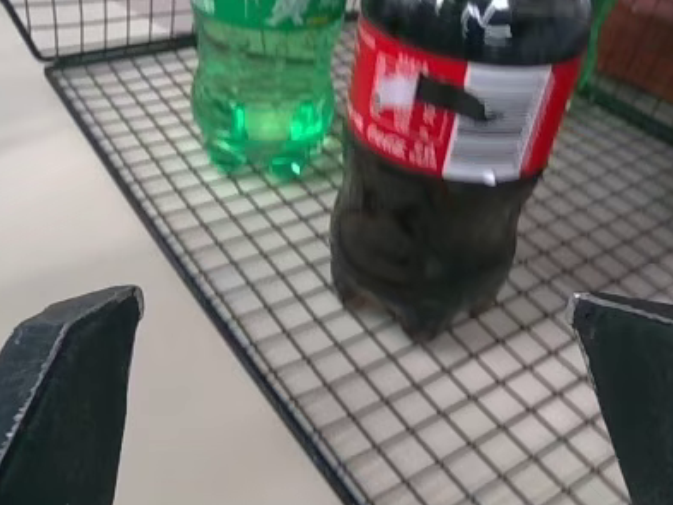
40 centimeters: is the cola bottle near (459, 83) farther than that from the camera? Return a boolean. false
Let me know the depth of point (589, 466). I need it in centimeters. 21 centimeters
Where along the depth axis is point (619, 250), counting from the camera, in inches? 12 inches
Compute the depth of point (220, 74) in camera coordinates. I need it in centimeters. 27 centimeters
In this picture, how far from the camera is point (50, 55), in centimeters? 37 centimeters
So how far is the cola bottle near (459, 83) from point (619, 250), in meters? 0.15 meters
